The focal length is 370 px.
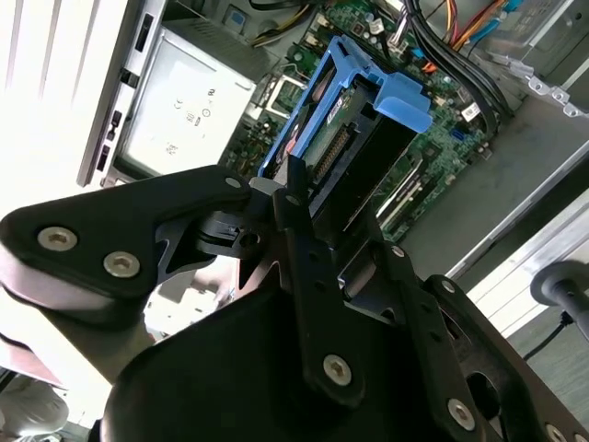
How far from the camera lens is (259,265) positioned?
0.105 meters

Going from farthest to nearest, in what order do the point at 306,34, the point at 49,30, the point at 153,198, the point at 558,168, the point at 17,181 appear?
the point at 17,181, the point at 49,30, the point at 306,34, the point at 558,168, the point at 153,198

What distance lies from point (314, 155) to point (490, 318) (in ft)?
1.832

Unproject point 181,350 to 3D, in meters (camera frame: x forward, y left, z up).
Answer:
(0.063, 0.019, -0.023)

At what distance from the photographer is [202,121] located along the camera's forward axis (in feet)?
0.970

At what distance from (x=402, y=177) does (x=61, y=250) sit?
35.4 centimetres

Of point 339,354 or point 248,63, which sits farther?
point 248,63

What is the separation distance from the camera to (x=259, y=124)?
43.5 cm

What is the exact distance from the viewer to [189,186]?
3.91 inches

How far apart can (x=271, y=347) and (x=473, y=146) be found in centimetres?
42.7

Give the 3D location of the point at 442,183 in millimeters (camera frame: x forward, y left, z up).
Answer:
(451, -185, 44)

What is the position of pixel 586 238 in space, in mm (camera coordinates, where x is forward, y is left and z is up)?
(493, -401, -28)

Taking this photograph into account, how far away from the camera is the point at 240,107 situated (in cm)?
28.7

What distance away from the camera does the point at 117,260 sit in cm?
7.0

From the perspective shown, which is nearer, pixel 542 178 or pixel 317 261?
pixel 317 261

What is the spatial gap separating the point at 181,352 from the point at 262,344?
0.016 meters

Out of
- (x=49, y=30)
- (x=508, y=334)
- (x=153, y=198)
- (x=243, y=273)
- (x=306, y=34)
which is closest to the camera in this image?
(x=153, y=198)

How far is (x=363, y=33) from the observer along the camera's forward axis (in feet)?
1.219

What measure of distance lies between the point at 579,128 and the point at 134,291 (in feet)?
1.169

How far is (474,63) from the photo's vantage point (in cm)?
32.0

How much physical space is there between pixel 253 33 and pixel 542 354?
2.101 meters

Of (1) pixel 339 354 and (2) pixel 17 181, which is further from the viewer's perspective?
(2) pixel 17 181

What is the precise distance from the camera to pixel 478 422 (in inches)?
2.69
